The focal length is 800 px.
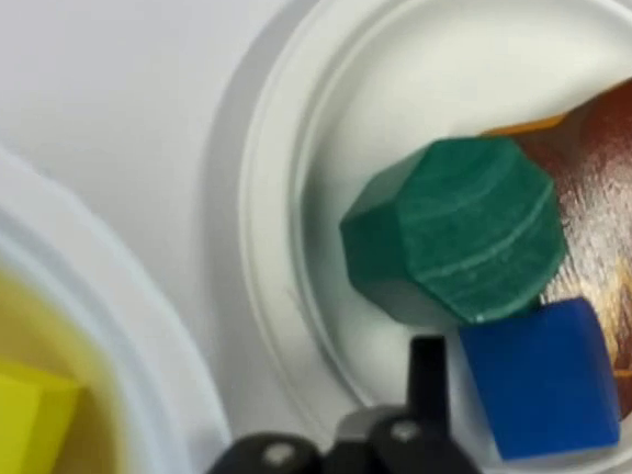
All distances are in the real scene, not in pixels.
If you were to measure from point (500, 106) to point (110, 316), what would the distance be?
4.81 inches

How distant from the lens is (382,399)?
19.1 centimetres

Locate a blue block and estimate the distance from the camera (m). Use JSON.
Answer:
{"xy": [544, 379], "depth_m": 0.185}

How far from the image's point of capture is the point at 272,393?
18.9 centimetres

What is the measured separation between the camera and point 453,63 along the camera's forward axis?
0.206 metres

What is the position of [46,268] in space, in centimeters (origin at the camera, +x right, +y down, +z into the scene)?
(-4.0, 0.5, 12.9)

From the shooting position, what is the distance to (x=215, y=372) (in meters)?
0.186

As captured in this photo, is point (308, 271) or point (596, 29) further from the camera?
point (596, 29)

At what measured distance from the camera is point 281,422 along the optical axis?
189 millimetres

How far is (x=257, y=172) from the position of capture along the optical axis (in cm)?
18.1

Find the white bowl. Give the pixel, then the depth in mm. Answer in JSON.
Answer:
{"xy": [161, 335], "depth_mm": 129}

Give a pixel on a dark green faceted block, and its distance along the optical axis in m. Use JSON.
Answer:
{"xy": [480, 230], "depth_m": 0.165}

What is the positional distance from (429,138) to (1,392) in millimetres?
118

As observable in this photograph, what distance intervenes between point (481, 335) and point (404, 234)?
0.041 metres

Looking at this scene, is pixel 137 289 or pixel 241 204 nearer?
pixel 137 289

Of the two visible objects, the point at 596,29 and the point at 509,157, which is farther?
the point at 596,29

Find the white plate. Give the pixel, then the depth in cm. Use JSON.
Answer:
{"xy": [480, 41], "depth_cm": 20.7}

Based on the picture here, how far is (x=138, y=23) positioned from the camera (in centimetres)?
18.9

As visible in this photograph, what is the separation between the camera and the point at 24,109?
181mm

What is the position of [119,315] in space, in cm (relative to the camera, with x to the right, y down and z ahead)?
(-3.0, 1.2, 12.8)

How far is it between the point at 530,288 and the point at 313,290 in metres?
0.051
